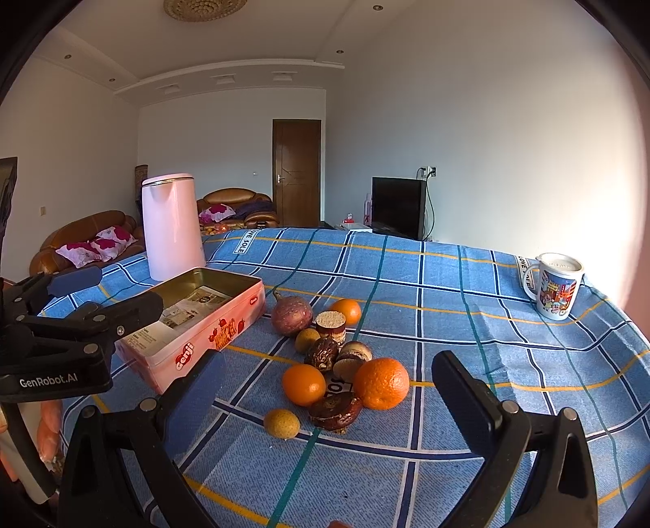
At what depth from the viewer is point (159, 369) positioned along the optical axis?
7.08 inches

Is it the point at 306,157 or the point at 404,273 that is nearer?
the point at 404,273

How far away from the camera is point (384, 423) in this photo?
17.6 centimetres

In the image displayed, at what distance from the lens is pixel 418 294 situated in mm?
394

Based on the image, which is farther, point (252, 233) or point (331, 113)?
point (331, 113)

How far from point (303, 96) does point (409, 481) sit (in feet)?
16.436

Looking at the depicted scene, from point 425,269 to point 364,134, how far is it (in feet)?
9.004

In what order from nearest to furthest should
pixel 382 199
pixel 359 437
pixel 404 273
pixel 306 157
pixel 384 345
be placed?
1. pixel 359 437
2. pixel 384 345
3. pixel 404 273
4. pixel 382 199
5. pixel 306 157

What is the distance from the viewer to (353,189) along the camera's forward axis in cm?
312.6

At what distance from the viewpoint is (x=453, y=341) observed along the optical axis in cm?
27.3

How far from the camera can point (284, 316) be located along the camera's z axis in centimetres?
27.1

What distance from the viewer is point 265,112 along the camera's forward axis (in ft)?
11.853

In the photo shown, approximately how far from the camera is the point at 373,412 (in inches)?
7.38

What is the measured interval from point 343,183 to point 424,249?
10.815 ft

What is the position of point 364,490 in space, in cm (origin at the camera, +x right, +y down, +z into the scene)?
(2.4, 14.1, 12.1)

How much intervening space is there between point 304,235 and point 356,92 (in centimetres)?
312.1

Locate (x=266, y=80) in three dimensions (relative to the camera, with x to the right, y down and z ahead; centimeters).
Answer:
(-103.6, -337.3, 313.4)

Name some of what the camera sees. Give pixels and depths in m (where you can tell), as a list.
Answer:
- open pink rectangular tin box [195,321]
- tall pale pink electric kettle [173,228]: 0.420 m
- small orange mandarin [346,311]: 0.304 m
- smooth orange mandarin [304,384]: 0.189 m
- small yellow-brown round fruit [281,423]: 0.158 m
- blue plaid cloth [447,293]: 0.395 m
